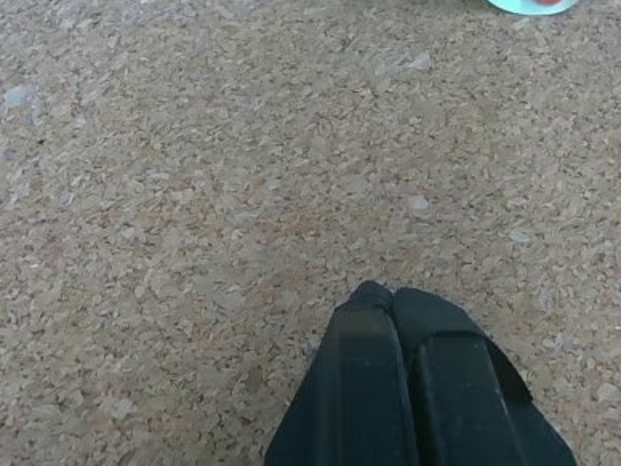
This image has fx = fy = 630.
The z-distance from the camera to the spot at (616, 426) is 93 millimeters.
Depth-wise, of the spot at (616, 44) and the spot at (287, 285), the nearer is the spot at (287, 285).
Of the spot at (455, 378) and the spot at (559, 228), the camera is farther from the spot at (559, 228).
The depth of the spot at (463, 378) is 70 millimeters.
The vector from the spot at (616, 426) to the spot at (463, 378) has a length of 40 millimeters.
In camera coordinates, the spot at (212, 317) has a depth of 107 millimeters.
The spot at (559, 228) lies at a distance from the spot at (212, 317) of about 64 millimeters.
